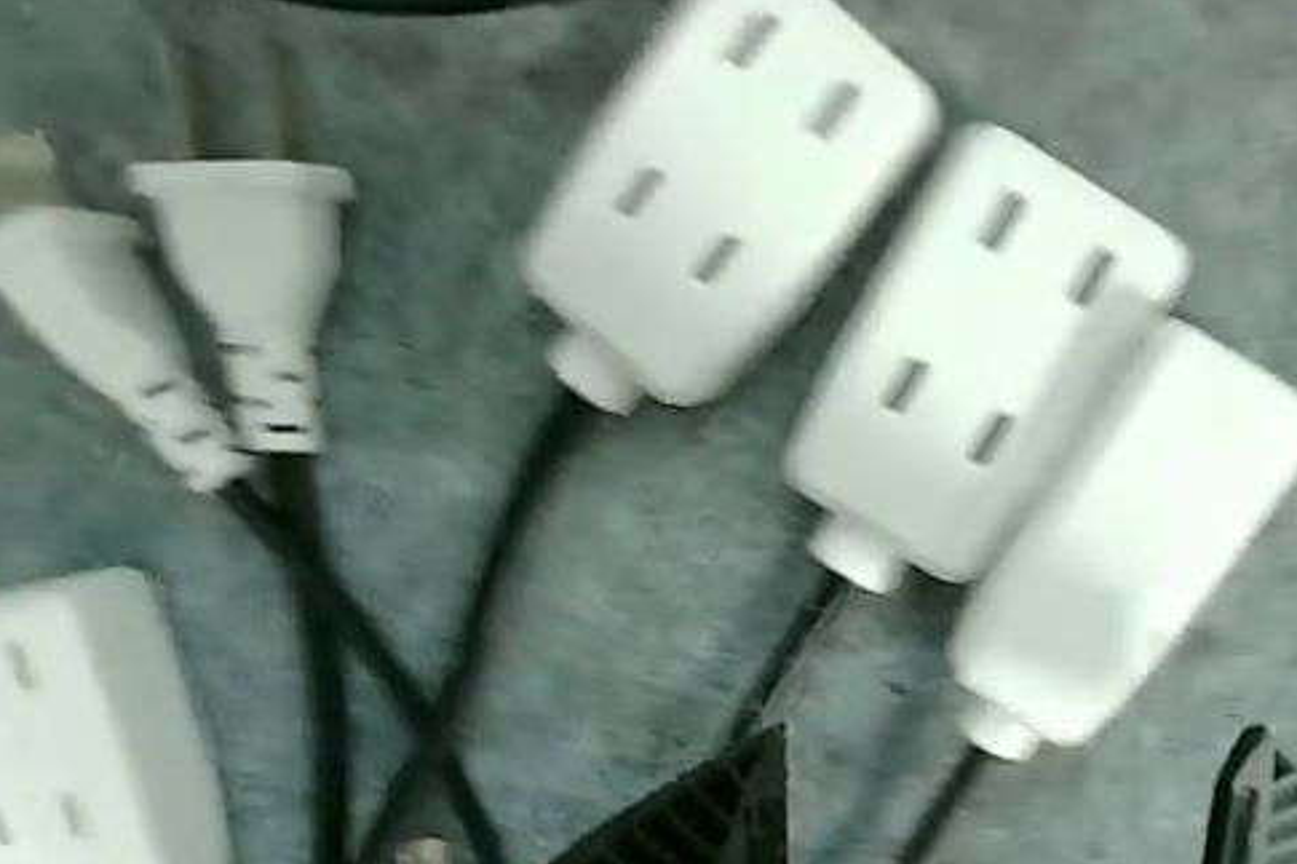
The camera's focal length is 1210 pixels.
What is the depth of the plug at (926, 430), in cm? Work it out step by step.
Physical size ≈ 5.6 cm
Endpoints: (835, 571), (1087, 183)
Size in pixels = √((1087 − 835)² + (571 − 183)²) = 463 px
Distance from the camera = focal length × physical size ÷ size in pixels = 1210 × 5.6 ÷ 463 = 14.6 cm
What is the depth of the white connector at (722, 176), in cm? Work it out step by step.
Physical size ≈ 5.6 cm
Endpoints: (568, 381), (845, 14)
Size in pixels = √((845 − 568)² + (381 − 14)²) = 460 px
Distance from the camera = focal length × physical size ÷ size in pixels = 1210 × 5.6 ÷ 460 = 14.7 cm
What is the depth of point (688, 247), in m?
0.146
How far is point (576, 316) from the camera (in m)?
0.151
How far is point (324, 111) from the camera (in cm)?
16.5
